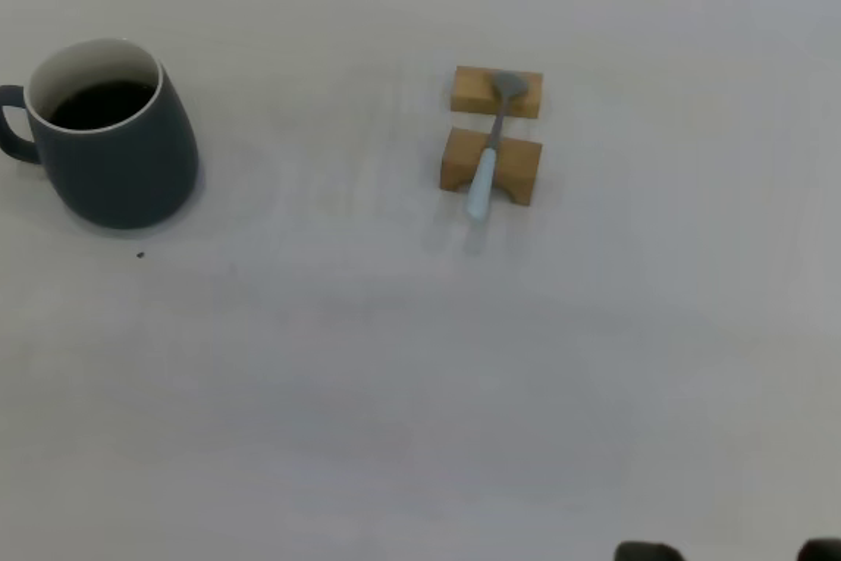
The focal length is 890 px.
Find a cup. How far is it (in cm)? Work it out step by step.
Location: (116, 154)
Edge pixels: (45, 174), (179, 97)
Size in the image = √((179 − 45)² + (174 − 97)²) = 155 px
True size ≈ 9.4 cm
Distance from the camera = focal length × true size ÷ size in the image = 890 × 9.4 ÷ 155 = 54.0 cm
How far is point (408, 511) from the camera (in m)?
0.482
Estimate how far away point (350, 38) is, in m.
0.654
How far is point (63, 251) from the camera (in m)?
0.559
